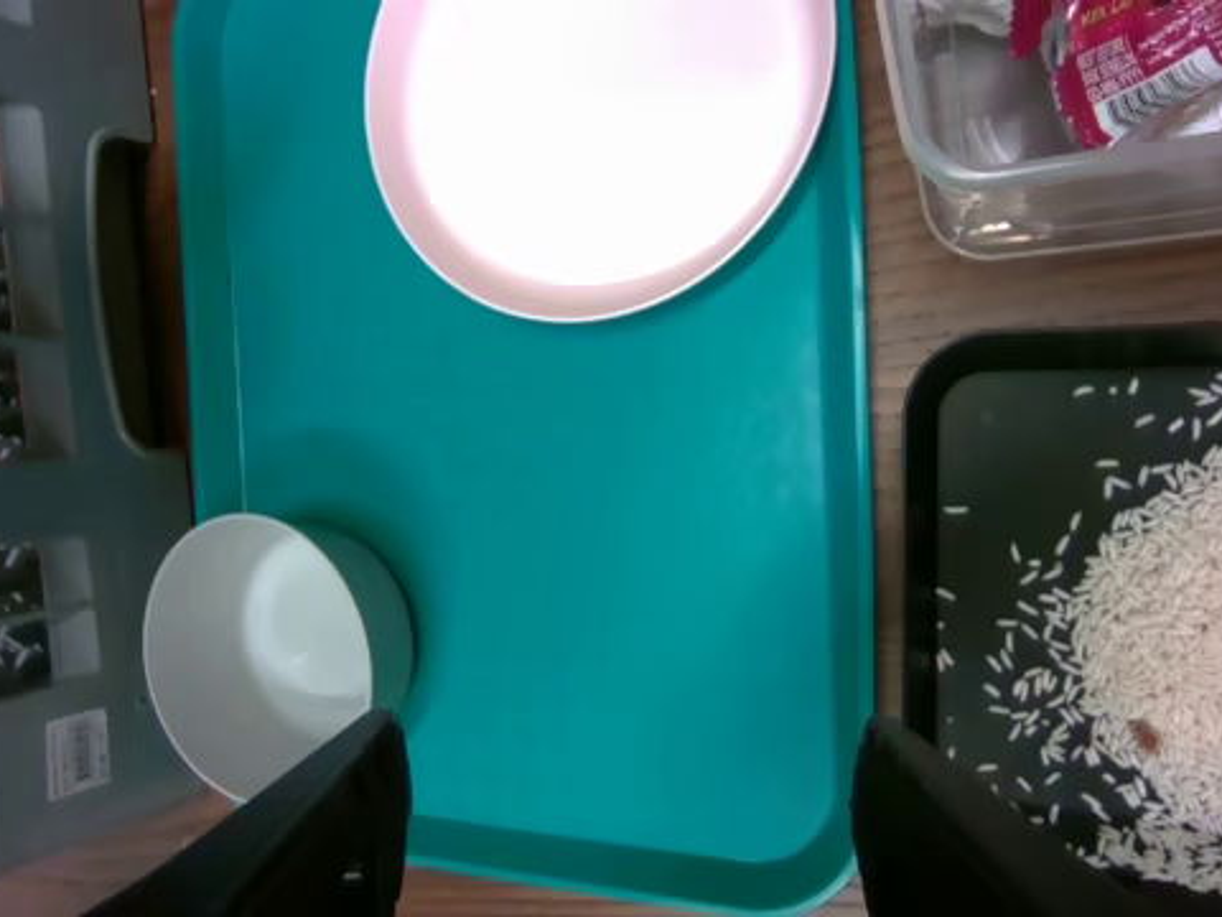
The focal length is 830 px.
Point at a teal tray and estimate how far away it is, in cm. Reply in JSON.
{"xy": [596, 480], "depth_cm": 32.8}
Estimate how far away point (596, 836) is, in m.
0.335
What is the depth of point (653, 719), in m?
0.325
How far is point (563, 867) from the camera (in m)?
0.332
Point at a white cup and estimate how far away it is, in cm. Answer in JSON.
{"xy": [281, 632], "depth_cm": 38.2}
